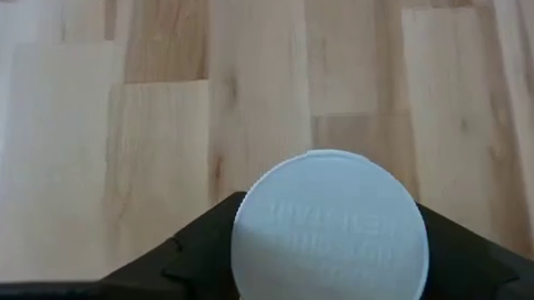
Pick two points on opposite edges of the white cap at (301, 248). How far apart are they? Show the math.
Actual size ≈ 4.3 cm
Opposite edges: (232, 248), (427, 248)
Size in pixels = 427 − 232 = 195 px
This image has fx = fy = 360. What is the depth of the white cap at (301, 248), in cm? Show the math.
Distance from the camera = focal length × actual size ÷ size in pixels = 360 × 4.3 ÷ 195 = 7.9 cm
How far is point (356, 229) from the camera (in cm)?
7.9
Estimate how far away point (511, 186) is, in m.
0.145
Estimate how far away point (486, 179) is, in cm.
14.6
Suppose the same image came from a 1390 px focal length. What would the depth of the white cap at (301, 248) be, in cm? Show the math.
Distance from the camera = focal length × actual size ÷ size in pixels = 1390 × 4.3 ÷ 195 = 30.7 cm
